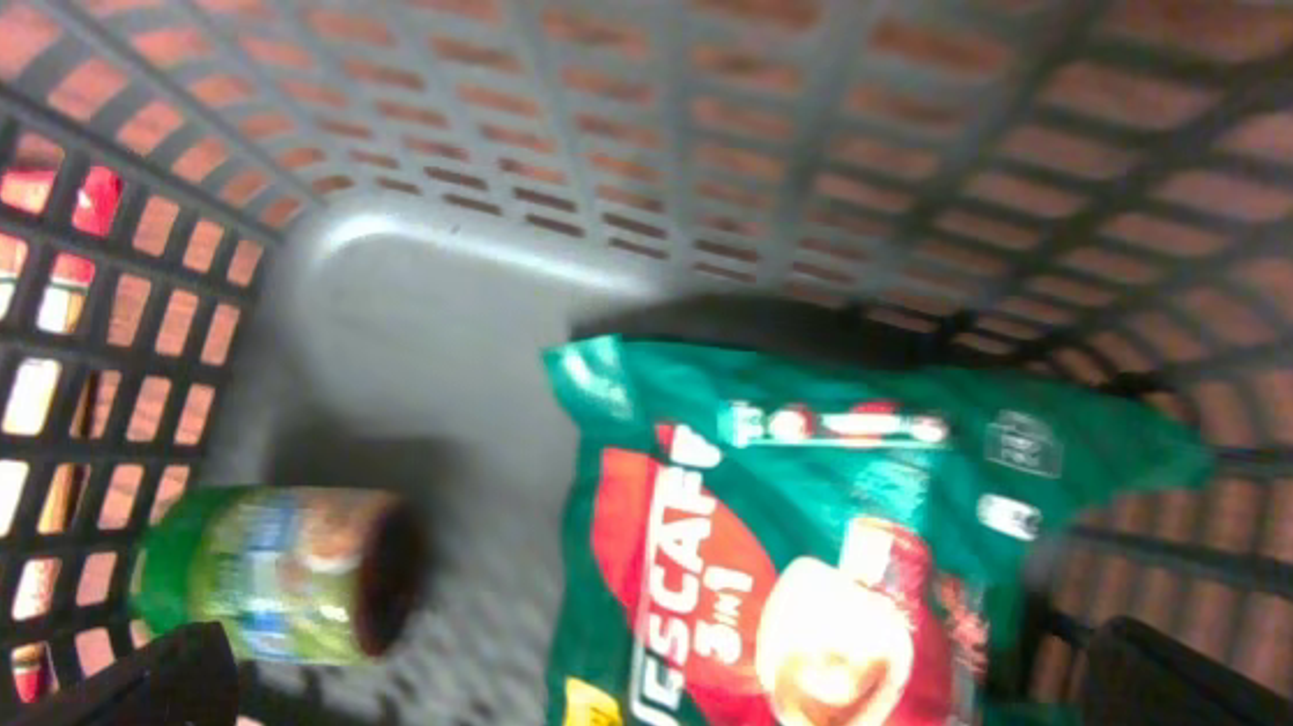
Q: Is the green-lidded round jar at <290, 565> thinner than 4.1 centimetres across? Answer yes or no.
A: no
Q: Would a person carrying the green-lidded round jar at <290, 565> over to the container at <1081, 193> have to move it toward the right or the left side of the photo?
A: right
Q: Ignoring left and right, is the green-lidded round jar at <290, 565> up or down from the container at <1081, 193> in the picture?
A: down
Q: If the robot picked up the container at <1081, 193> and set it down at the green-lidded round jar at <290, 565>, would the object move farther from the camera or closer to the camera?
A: farther
